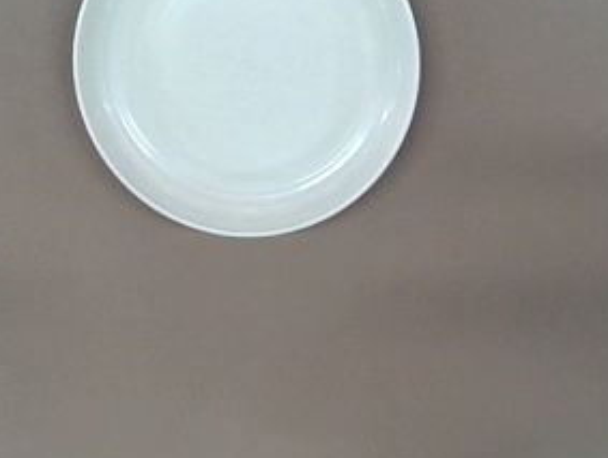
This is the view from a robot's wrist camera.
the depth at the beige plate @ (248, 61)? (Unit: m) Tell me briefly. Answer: 0.495 metres or so.
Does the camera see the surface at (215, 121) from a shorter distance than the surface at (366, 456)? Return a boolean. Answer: true
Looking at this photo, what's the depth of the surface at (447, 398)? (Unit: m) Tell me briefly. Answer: The depth is 0.575 metres.
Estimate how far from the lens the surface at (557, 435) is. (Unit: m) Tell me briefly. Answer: I'd say 0.586 metres.
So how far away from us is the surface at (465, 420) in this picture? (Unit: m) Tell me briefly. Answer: 0.581 metres, roughly.
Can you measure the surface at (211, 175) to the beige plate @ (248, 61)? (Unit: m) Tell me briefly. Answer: Straight line: 0.073 metres.
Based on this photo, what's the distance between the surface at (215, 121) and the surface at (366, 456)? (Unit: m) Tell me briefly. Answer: That's roughly 0.261 metres.
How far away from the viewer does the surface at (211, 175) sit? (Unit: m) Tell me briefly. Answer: Its depth is about 0.514 metres.
